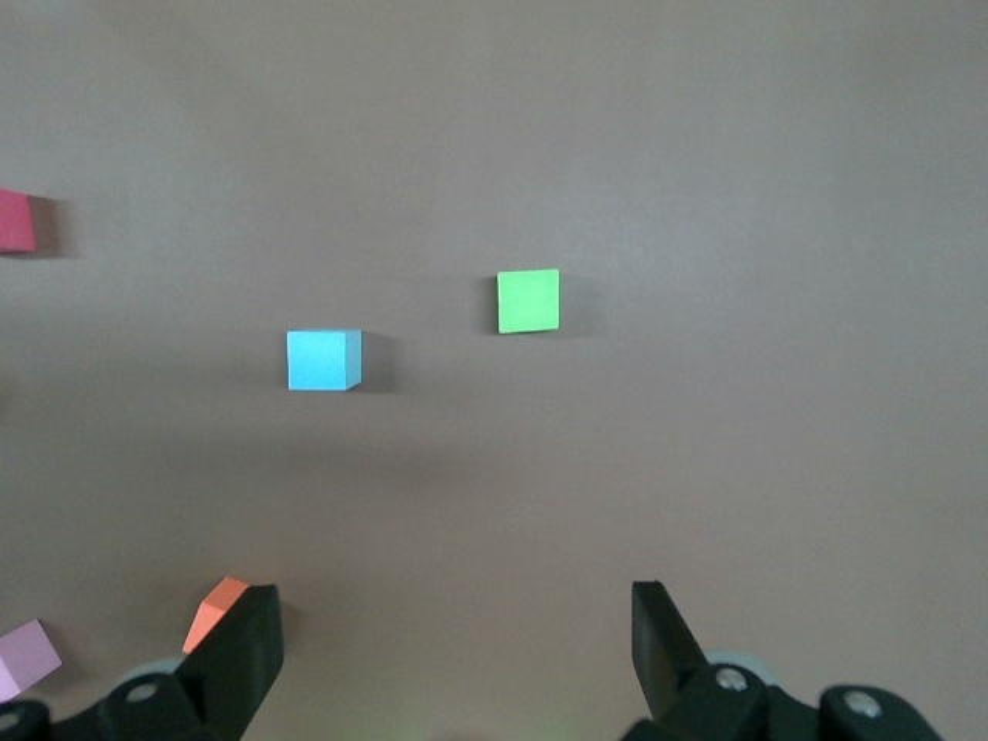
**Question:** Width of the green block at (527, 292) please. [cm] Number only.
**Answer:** 5.8

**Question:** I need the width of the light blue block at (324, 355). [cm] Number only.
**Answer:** 7.2

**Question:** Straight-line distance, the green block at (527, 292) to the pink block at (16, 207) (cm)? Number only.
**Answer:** 53.3

